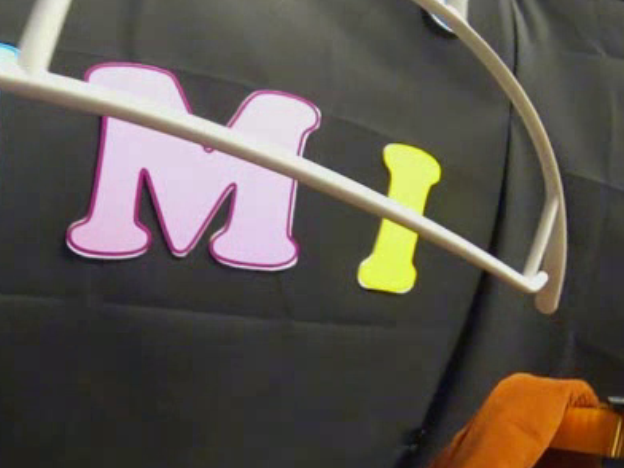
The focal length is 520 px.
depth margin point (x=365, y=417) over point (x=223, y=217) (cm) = 24.7
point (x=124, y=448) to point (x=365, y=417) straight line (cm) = 50.9
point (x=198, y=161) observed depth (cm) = 71.2
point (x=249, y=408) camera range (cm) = 81.6
